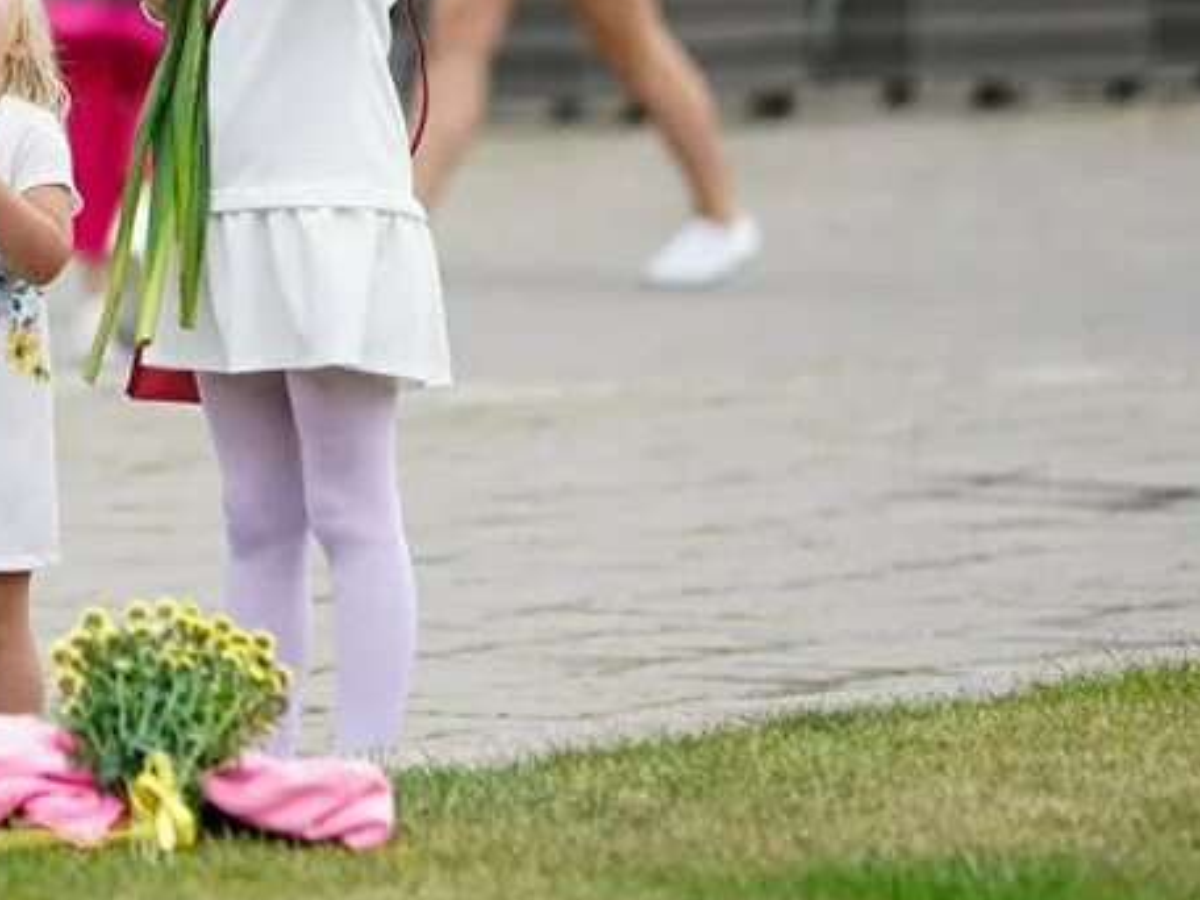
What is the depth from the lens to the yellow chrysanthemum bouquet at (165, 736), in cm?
1200.8
